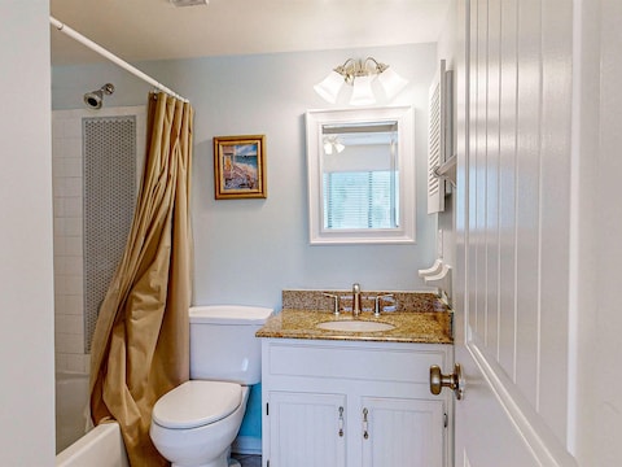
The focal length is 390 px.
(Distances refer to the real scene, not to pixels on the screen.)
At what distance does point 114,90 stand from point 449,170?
2.03 m

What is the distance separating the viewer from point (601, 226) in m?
0.29

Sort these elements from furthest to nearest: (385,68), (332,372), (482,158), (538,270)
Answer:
(385,68)
(332,372)
(482,158)
(538,270)

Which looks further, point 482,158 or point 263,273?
point 263,273

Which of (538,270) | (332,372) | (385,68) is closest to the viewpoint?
(538,270)

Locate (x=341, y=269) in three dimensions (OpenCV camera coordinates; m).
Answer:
(0.17, 0.21, 2.26)

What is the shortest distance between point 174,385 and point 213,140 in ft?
4.57

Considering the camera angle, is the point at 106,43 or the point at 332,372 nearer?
the point at 332,372

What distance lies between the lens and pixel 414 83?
218 cm

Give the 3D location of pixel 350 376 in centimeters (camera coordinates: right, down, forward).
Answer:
(17, 64, 173)

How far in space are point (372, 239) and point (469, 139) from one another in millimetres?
1480

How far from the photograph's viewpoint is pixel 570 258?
0.34 meters

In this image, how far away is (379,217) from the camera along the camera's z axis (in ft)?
7.24

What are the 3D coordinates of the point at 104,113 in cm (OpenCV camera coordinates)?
(-121, -70, 225)

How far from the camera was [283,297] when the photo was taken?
227 centimetres

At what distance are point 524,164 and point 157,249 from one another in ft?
6.02

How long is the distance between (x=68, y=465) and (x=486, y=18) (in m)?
1.94

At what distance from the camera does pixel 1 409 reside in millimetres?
627

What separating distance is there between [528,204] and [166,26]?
2063 millimetres

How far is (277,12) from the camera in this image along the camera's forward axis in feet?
6.01

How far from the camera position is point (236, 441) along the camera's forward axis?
2.26 meters

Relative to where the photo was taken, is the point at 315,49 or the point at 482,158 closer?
the point at 482,158

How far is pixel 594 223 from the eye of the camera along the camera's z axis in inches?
11.9
